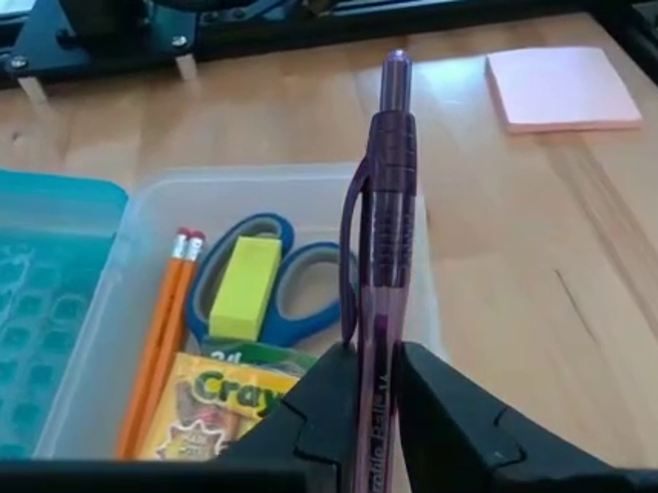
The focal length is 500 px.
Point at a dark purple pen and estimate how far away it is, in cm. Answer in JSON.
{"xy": [385, 183], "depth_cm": 10.0}
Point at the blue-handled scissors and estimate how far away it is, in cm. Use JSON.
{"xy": [286, 329], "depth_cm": 20.9}
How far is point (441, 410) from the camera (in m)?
0.073
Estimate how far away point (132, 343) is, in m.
0.212
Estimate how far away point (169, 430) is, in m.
0.155
